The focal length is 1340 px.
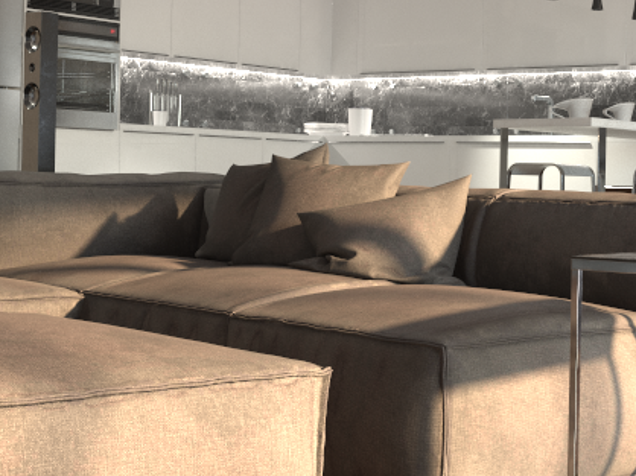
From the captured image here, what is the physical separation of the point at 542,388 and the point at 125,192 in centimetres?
214

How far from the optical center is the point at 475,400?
8.61 feet

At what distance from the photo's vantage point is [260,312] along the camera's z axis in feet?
10.1

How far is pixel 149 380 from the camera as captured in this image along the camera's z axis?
2.09m

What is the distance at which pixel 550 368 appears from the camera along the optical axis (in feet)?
9.08

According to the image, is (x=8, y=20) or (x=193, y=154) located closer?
(x=8, y=20)

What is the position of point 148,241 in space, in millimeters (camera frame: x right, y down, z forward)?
(-547, 7, 4510)

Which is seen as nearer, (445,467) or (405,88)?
(445,467)

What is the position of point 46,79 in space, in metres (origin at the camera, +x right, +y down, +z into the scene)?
(-0.96, -0.57, 4.96)

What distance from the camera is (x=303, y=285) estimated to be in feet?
10.9

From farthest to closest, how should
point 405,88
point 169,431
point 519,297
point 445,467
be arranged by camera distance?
point 405,88 > point 519,297 > point 445,467 > point 169,431

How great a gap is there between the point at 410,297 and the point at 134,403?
105cm

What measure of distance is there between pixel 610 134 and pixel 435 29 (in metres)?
2.82

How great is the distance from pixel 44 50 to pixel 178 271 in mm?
1531

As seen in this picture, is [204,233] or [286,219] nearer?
[286,219]

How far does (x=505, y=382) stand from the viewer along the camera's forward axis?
8.79ft

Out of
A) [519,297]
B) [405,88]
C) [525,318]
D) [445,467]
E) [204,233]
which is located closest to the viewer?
[445,467]

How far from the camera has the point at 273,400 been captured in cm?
221

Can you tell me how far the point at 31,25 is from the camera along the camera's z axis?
4968 millimetres

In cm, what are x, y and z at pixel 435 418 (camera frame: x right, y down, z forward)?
(23, 35, 260)

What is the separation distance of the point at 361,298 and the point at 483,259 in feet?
2.05

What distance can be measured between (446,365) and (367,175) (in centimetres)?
136

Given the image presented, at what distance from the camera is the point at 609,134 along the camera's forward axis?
22.7ft
